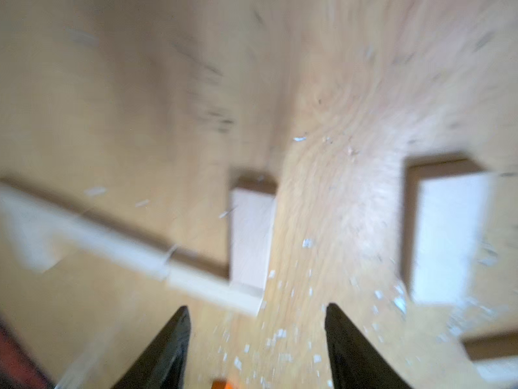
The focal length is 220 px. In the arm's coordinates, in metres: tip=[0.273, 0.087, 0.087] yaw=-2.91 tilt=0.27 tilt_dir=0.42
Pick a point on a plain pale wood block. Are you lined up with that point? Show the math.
Plain pale wood block: pixel (448, 188)
Spot straight below the gripper: (280, 213)
Error right in the picture: about 0.088 m
Error up in the picture: about 0.037 m
Picture right, in the arm's axes = (cos(yaw), sin(yaw)) = (cos(-2.91), sin(-2.91)) = (-0.973, -0.230)
Picture up, in the arm's axes = (-sin(yaw), cos(yaw)) = (0.230, -0.973)
Move = error right * picture right + error up * picture up = 0.088 * (-0.973, -0.230) + 0.037 * (0.230, -0.973) = (-0.077, -0.056) m
New position = tip + move = (0.273, 0.087) + (-0.077, -0.056) = (0.196, 0.031) m
Length of the move = sqrt((-0.077)^2 + (-0.056)^2) = 0.095 m
Lined up (within 0.02 m)? 0.095 >= 0.02, so no
